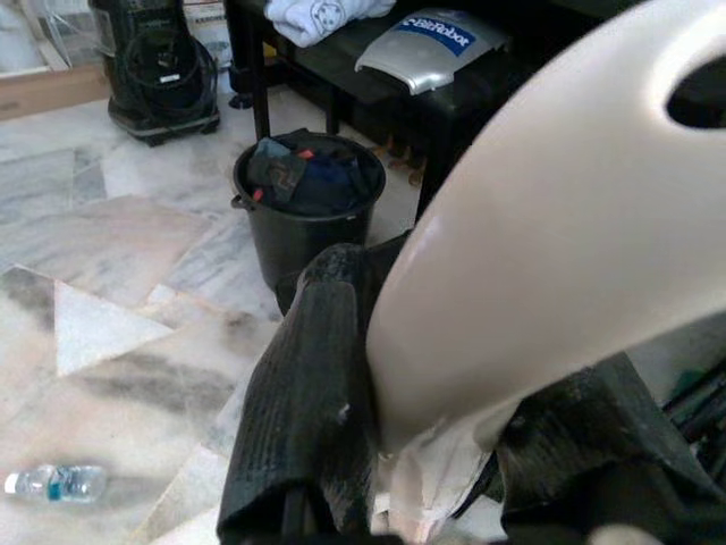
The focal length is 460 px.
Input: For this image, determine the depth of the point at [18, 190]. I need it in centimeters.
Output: 119.3 centimeters
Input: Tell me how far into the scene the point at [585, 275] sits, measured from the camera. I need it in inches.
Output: 2.7 inches
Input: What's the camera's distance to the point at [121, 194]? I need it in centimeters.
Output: 120.3 centimeters
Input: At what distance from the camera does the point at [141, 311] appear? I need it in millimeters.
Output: 950 millimeters
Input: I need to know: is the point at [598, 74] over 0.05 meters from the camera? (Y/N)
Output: Y
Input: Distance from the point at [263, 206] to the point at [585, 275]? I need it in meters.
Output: 0.764 meters
